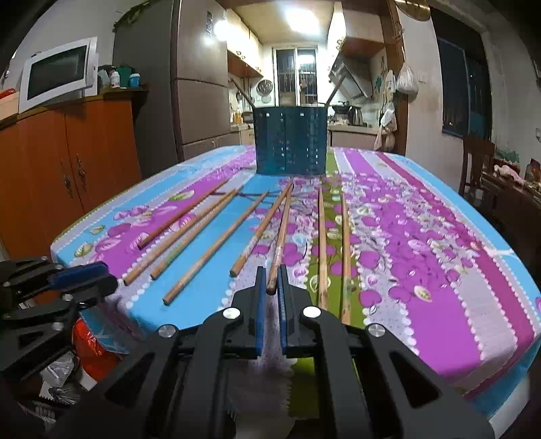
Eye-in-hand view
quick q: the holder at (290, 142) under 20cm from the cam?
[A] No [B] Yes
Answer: A
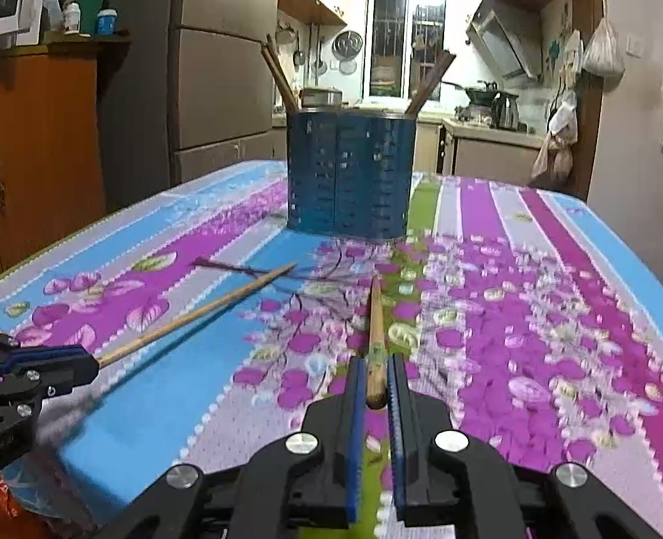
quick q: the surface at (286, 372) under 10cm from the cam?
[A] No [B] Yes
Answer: A
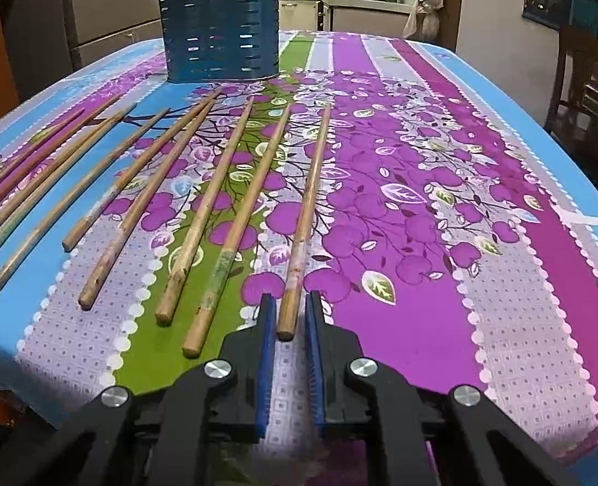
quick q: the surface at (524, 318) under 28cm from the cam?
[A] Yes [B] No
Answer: A
